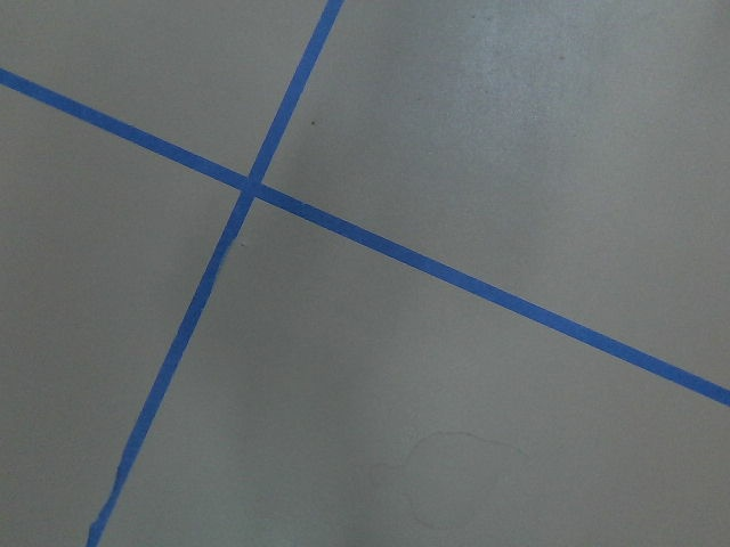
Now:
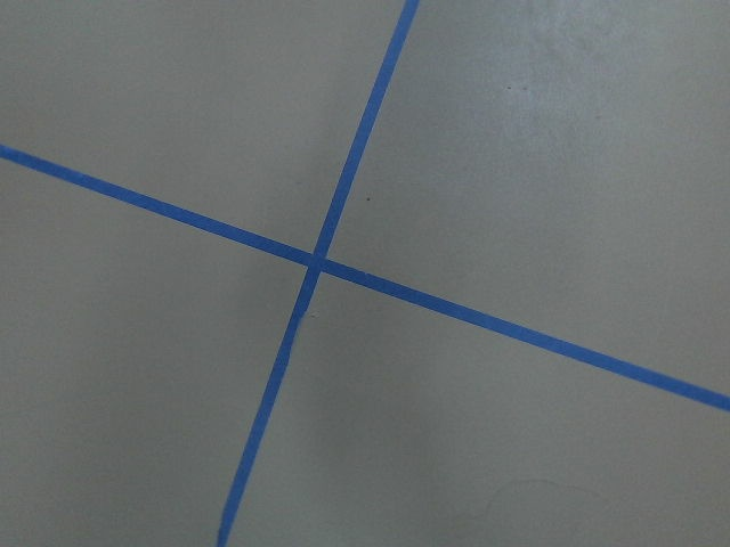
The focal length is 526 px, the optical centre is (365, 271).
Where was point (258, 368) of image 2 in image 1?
[177, 296]
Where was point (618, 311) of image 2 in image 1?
[562, 264]
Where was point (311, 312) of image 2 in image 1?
[241, 240]
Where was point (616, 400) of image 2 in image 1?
[550, 356]
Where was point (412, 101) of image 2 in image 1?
[369, 21]
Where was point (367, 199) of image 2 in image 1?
[311, 123]
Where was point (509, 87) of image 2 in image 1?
[473, 16]
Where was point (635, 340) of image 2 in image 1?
[576, 295]
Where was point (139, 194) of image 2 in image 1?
[57, 93]
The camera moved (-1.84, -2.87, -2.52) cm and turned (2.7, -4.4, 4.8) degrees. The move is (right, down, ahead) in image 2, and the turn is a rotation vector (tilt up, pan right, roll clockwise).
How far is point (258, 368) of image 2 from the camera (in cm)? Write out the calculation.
Same point in image 1: (177, 296)
Lens distortion: small
Without the rotation = (177, 296) rotated by (-2.7, 4.4, -4.8) degrees = (224, 334)
Shift in x = 224 - 258 = -34 px
Pixels from centre = 224 - 365 = -141 px
Depth = (focal length * move right - pixels from centre * move ahead) / shift = (526 * (-1.84) - (-141) * (-2.52)) / (-34) = (-967.84 - 355.32) / (-34) = -1323.16 / (-34) = 38.9 cm
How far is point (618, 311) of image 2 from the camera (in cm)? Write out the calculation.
Same point in image 1: (562, 264)
Lens distortion: small
Without the rotation = (562, 264) rotated by (-2.7, 4.4, -4.8) degrees = (609, 270)
Shift in y = 270 - 311 = -41 px
Pixels from centre = 270 - 271 = -1 px
Depth = (focal length * move down - pixels from centre * move ahead) / shift = (526 * (-2.87) - (-1) * (-2.52)) / (-41) = (-1509.62 - 2.52) / (-41) = -1512.14 / (-41) = 36.9 cm
